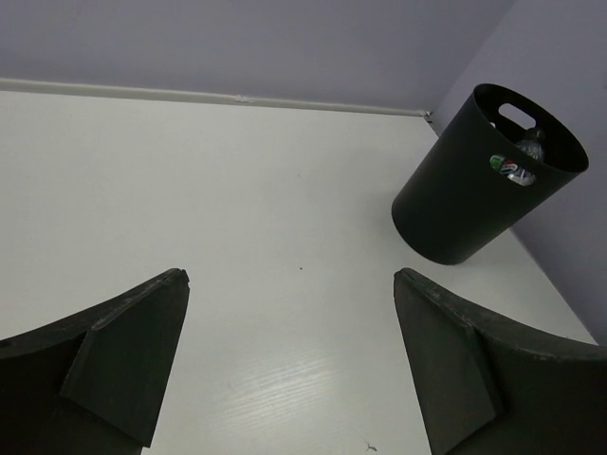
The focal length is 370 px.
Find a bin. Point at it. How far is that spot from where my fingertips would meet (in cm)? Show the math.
Where the fingertips would meet: pixel (291, 273), depth ≈ 14.9 cm
Bin: pixel (455, 203), depth ≈ 55.9 cm
Forward = object depth - fingertip depth = 55.9 - 14.9 = 41.0 cm
Right of the fingertips ≈ 23.2 cm
Down from the fingertips ≈ -6.1 cm
Straight-line distance = √(forward² + right² + down²) = √(41.0² + 23.2² + (-6.1)²) = 47.5 cm
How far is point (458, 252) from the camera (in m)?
0.62
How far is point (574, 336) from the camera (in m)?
0.67
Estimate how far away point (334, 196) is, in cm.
66.5
